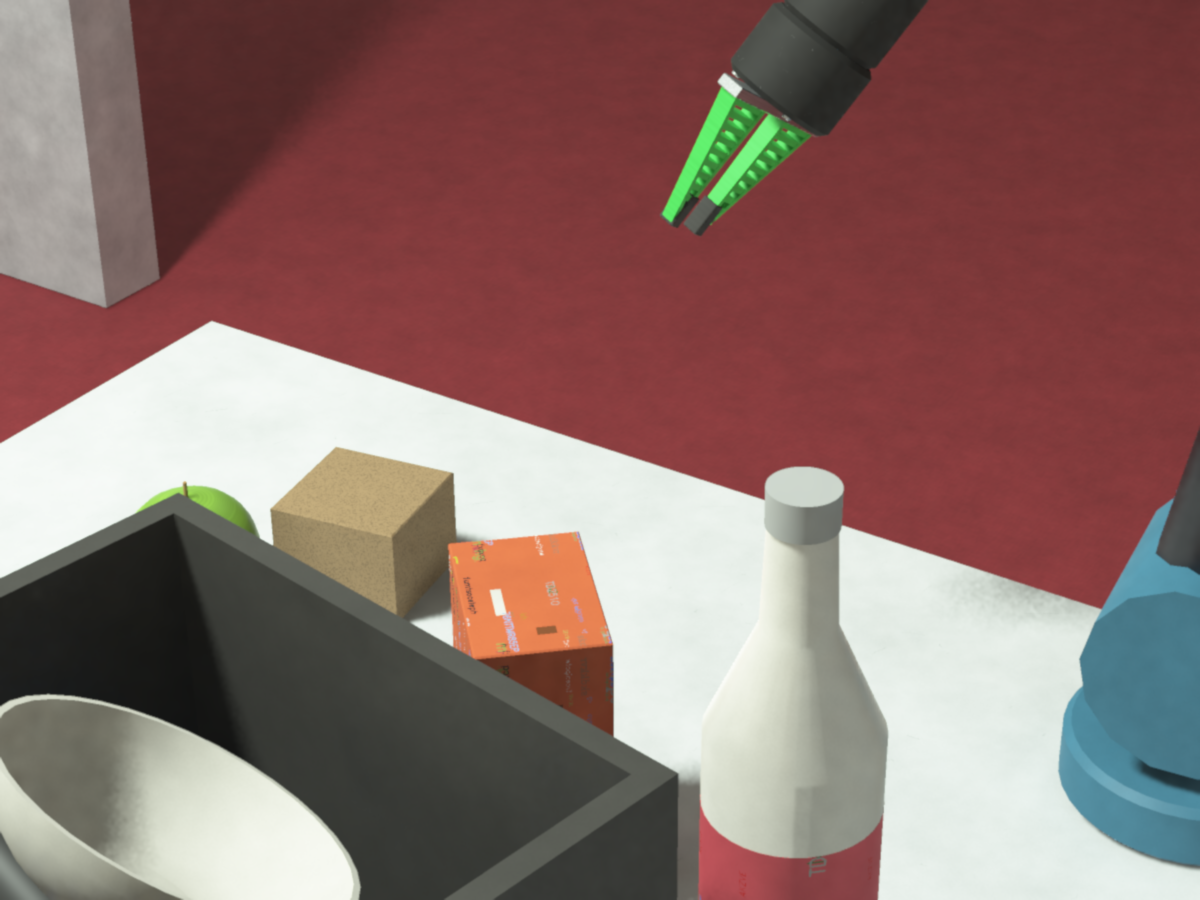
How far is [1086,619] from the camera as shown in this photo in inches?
54.59

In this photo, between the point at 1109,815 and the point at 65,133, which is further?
the point at 65,133

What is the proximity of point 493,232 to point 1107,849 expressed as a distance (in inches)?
91.31

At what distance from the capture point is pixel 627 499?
1.504 metres

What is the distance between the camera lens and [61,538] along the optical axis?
1.471 m

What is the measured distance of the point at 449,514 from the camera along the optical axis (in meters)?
1.424

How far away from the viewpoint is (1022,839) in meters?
1.219

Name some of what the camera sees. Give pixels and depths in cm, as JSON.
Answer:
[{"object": "box", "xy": [370, 525], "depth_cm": 136.7}]

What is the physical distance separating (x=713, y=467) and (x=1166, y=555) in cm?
170.4

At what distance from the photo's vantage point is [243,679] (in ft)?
3.567

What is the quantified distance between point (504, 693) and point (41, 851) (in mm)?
190

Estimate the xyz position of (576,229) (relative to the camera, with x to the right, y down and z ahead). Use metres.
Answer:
(-0.033, -0.312, 3.445)

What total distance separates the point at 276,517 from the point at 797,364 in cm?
176.5

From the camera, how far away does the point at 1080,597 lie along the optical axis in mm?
2626

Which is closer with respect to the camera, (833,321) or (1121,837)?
(1121,837)

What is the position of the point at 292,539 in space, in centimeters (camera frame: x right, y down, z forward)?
(-17.6, 5.1, 138.9)

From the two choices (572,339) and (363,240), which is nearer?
(572,339)

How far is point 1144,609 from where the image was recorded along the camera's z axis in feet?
3.779
